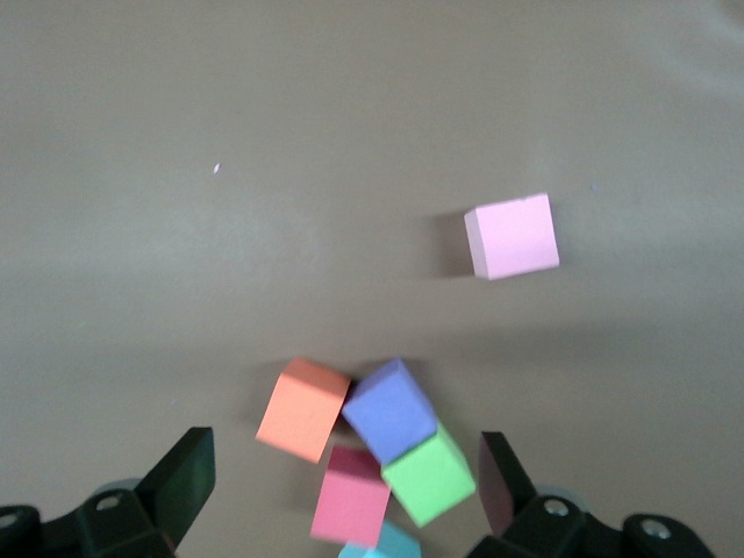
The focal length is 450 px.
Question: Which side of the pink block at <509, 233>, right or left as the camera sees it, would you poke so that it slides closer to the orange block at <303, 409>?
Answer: right

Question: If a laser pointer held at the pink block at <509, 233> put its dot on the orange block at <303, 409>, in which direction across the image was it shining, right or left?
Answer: left

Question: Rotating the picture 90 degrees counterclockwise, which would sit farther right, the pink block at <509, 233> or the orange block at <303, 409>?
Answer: the orange block

